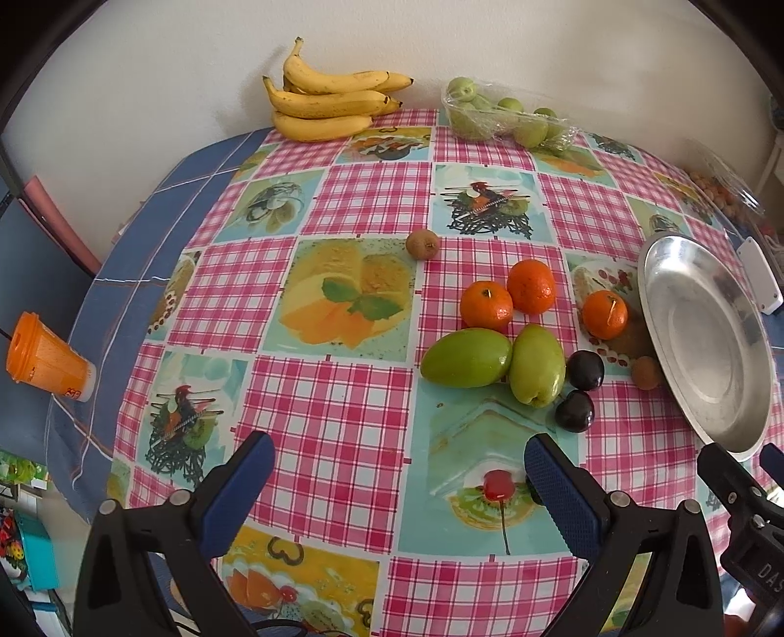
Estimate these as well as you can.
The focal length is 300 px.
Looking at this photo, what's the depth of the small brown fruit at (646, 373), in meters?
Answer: Depth: 0.161 m.
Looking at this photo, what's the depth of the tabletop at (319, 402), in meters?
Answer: Depth: 0.196 m.
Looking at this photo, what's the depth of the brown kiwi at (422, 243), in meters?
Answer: Depth: 0.221 m.
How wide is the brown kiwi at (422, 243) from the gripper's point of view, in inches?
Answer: Roughly 1.1 in.
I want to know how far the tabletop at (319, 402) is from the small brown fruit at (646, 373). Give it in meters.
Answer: Looks like 0.235 m.
